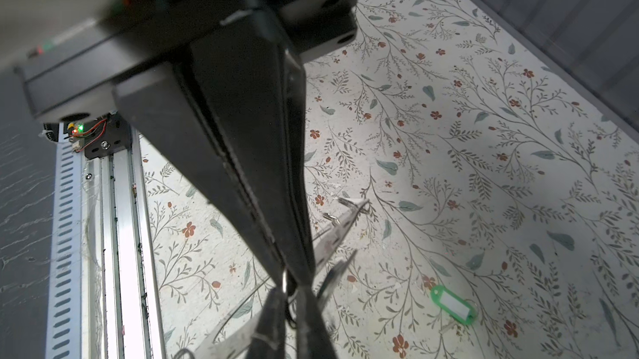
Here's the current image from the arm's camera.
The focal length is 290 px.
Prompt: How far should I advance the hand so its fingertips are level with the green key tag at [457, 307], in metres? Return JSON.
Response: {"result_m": 0.15}

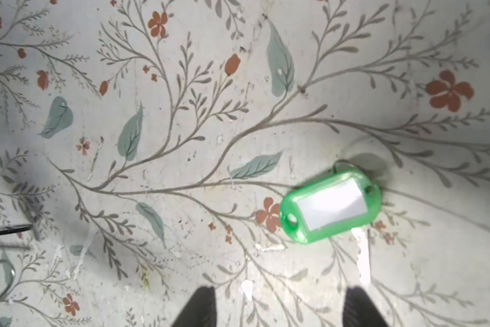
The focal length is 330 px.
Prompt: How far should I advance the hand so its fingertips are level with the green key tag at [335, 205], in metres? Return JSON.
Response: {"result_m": 0.05}

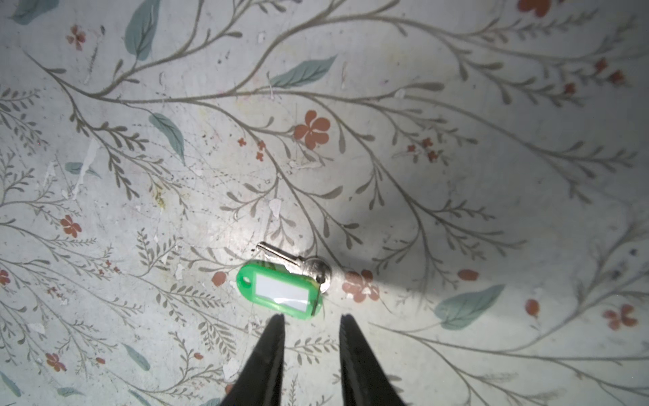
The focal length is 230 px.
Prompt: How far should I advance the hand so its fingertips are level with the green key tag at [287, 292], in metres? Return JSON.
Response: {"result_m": 0.03}

